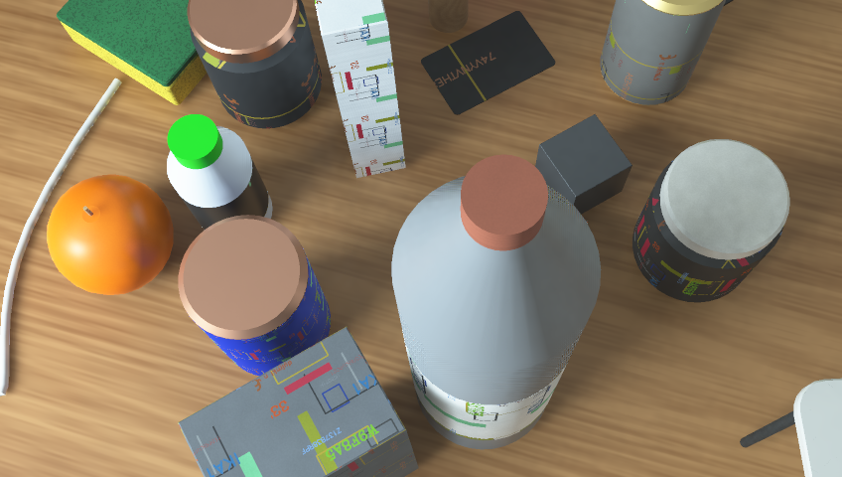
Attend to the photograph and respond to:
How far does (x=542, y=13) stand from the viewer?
0.711 metres

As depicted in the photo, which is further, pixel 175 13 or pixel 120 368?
pixel 175 13

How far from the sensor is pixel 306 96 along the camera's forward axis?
26.22 inches

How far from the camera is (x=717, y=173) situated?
1.825 ft

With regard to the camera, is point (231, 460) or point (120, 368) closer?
point (231, 460)

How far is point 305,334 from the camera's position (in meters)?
0.569

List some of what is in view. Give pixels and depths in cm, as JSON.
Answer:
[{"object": "bottle", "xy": [492, 299], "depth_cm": 35.6}, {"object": "jar", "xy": [257, 58], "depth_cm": 59.7}]

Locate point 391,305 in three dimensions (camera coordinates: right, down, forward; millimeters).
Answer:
(-20, 45, 636)

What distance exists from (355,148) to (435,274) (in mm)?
274

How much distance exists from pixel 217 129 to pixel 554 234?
0.956 feet

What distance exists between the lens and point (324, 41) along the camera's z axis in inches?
19.74

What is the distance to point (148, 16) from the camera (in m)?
0.682

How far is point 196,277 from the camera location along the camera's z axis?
531 millimetres

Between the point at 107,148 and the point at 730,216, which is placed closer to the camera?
the point at 730,216

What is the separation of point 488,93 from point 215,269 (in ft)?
0.845

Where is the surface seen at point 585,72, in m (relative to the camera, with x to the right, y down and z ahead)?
(0.120, -0.122, 0.692)

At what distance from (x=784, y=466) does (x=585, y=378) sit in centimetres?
13.3

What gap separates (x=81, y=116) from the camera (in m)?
0.694
